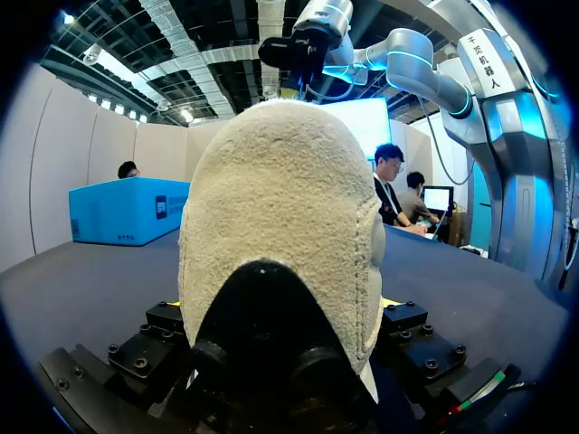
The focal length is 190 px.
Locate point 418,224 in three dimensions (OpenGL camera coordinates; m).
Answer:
(1.249, -0.035, -1.529)

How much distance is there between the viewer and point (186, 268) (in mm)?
64

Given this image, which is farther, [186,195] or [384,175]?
[384,175]

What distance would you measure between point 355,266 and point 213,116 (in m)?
5.940

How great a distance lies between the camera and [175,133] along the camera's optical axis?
87.64 inches

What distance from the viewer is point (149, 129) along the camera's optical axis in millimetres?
1869

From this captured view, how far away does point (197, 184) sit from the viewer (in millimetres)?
70

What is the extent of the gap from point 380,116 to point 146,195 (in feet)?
6.197

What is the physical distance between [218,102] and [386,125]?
14.041ft

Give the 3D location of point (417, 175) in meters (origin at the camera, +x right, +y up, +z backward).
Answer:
(1.340, 0.468, -1.614)

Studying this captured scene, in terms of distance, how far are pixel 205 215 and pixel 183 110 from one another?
5.901 meters

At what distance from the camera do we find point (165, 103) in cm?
355.9

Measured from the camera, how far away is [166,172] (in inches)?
88.09

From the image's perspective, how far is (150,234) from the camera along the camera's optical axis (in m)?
0.342

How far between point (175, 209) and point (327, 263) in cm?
53.7

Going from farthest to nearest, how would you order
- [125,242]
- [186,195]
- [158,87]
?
1. [158,87]
2. [186,195]
3. [125,242]

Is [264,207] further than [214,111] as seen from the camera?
No

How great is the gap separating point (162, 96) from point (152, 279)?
5449 mm

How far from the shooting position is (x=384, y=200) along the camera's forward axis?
126.9cm

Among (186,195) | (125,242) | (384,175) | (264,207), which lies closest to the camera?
(264,207)

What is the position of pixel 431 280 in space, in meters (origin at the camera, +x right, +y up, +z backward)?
(0.173, -0.072, -0.176)

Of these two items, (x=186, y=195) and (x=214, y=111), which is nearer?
(x=186, y=195)

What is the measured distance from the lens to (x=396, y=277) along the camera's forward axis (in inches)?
7.88
